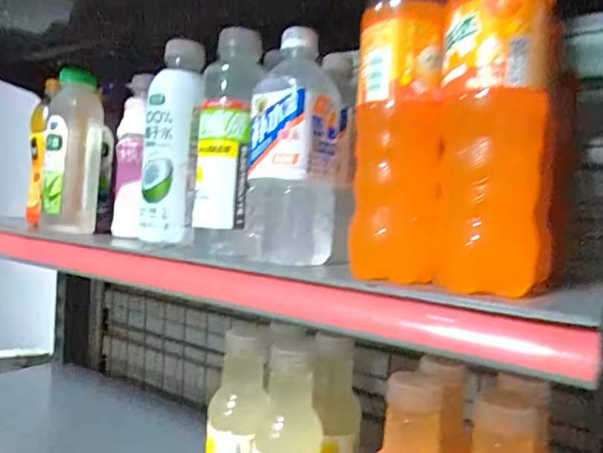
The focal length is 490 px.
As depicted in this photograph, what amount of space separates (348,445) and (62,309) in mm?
759

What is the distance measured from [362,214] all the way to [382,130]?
5.9 centimetres

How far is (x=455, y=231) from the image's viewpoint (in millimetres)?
307

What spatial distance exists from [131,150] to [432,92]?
0.382 metres

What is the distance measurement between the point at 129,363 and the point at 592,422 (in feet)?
2.636

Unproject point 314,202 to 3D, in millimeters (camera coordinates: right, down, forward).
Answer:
(11, -20, 404)

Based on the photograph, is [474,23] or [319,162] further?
[319,162]

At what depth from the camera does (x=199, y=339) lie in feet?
2.792

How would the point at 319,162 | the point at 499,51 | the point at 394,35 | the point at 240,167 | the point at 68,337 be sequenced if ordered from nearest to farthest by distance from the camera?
the point at 499,51 → the point at 394,35 → the point at 319,162 → the point at 240,167 → the point at 68,337

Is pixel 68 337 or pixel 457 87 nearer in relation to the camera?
pixel 457 87

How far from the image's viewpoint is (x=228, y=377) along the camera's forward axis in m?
0.483

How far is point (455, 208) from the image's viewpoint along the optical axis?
305mm

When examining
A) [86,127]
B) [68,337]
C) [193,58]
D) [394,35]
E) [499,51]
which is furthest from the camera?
[68,337]

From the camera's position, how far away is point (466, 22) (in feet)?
0.964

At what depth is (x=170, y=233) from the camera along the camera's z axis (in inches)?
19.39

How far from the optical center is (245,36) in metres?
0.453

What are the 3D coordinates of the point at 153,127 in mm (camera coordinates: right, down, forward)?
(-152, -102, 499)

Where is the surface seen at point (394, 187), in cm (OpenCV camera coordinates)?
(6.3, -2.6, 32.7)

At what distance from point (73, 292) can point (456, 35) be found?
916 mm

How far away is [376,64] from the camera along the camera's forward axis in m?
0.324

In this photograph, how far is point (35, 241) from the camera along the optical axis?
20.62 inches

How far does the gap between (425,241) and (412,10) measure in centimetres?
15.2

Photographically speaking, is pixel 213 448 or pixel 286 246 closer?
pixel 286 246
